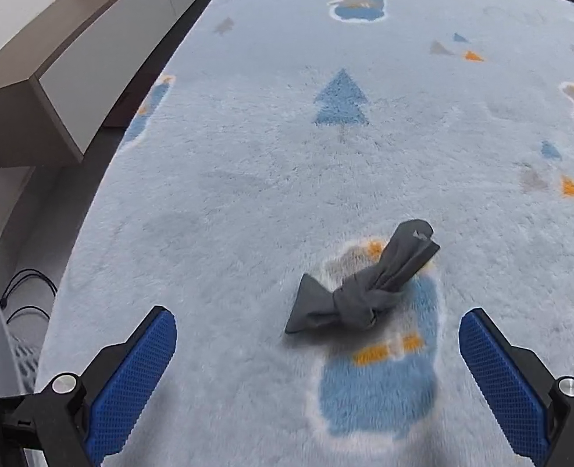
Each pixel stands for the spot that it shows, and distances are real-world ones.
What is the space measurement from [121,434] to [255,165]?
0.465 ft

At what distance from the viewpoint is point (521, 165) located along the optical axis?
6.52 inches

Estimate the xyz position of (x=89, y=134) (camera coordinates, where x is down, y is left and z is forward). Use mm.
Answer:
(-181, 383, 592)

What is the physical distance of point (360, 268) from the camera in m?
0.147

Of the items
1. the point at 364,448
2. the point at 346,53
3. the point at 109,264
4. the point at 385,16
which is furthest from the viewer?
the point at 385,16

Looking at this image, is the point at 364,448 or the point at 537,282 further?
the point at 537,282

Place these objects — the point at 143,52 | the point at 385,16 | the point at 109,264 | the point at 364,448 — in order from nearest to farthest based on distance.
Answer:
the point at 364,448 < the point at 109,264 < the point at 385,16 < the point at 143,52

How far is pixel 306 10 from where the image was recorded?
27.8 cm

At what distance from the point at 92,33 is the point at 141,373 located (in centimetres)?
69.0

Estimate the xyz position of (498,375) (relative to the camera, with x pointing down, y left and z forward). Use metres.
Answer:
(0.039, -0.055, 0.078)

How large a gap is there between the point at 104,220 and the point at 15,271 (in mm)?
782

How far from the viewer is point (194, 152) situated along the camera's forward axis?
19.2cm

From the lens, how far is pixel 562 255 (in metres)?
0.136

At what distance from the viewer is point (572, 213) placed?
14.6cm

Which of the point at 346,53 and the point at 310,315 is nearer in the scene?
the point at 310,315

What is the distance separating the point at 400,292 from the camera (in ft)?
0.450

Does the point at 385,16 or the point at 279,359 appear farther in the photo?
the point at 385,16

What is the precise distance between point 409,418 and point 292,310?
0.061 metres

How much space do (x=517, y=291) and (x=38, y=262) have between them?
2.958ft

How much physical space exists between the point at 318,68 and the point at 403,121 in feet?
0.248

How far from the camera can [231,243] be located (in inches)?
6.30

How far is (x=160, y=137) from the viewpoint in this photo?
203 millimetres

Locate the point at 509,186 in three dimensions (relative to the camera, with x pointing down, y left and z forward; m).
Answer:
(-0.023, -0.116, 0.160)
